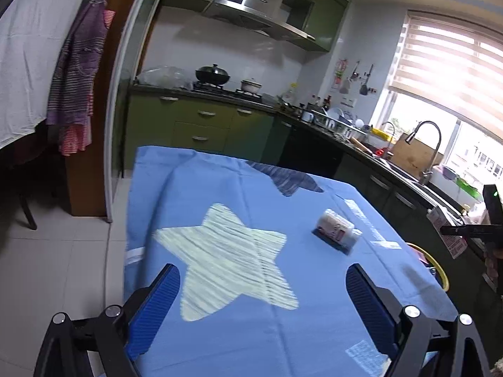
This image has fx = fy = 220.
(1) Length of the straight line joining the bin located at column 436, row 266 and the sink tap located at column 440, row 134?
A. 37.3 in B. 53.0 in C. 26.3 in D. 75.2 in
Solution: A
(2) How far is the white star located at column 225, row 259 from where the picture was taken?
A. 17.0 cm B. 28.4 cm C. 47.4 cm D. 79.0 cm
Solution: B
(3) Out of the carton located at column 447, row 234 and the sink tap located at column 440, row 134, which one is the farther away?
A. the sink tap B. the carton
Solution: A
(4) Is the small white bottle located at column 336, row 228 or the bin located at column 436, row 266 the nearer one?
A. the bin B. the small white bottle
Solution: B
